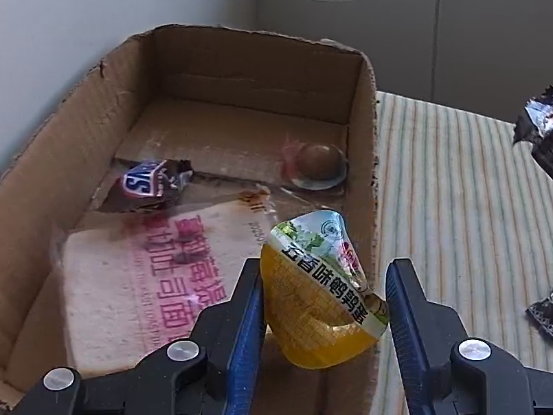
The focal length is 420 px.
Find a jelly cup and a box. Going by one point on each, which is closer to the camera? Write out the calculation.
Jelly cup: at (320, 297), depth: about 10.3 cm
Box: at (368, 146), depth: about 22.0 cm
Compare the depths: 10.3 < 22.0
Closer: jelly cup
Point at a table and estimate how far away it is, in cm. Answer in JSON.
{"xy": [475, 173], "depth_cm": 29.9}
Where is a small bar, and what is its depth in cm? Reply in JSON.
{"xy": [148, 180], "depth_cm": 19.0}
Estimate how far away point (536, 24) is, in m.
0.606
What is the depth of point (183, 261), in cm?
17.0
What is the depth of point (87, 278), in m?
0.155
